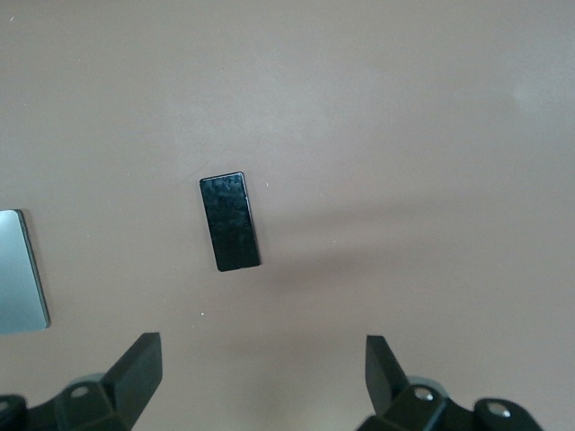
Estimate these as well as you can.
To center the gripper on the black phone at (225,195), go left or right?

left

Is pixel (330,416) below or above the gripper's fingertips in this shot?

below

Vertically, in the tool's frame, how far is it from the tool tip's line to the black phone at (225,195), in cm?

up: 4.8 cm

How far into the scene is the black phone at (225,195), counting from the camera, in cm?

roughly 56.7 cm

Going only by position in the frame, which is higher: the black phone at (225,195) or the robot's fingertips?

the black phone at (225,195)

